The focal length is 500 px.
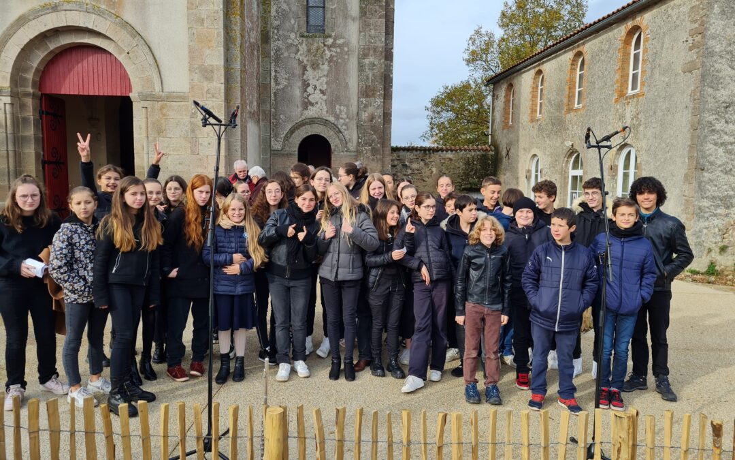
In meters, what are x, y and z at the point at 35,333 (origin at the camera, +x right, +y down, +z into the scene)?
(-2.68, 0.84, 4.05)

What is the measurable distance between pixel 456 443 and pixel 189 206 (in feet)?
9.77

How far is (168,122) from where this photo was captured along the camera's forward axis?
8703 mm

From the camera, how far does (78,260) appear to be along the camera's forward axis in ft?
12.5

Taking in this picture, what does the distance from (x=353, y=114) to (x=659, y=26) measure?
24.4 feet

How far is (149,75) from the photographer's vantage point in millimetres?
8578

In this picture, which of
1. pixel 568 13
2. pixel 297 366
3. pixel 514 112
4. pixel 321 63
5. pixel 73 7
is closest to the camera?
pixel 297 366

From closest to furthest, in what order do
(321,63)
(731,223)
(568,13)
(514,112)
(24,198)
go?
(24,198), (731,223), (321,63), (514,112), (568,13)

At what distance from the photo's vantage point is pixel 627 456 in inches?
107

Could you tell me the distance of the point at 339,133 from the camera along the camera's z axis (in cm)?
1372

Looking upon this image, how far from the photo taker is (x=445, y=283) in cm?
449

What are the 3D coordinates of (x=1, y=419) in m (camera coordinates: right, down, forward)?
(-1.99, 1.03, 2.72)

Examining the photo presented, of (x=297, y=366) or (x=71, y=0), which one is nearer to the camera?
(x=297, y=366)

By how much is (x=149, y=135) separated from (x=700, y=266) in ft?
35.7

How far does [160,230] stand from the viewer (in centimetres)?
407

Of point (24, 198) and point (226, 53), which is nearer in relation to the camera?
point (24, 198)

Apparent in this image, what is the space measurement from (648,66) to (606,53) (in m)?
1.92

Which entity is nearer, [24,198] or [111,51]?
[24,198]

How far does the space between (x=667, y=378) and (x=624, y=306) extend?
3.70ft

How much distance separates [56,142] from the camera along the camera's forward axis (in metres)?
9.40

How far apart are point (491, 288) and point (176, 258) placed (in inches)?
107

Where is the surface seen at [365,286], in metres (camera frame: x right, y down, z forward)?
(-0.02, 0.53, 4.75)

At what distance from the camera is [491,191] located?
526cm
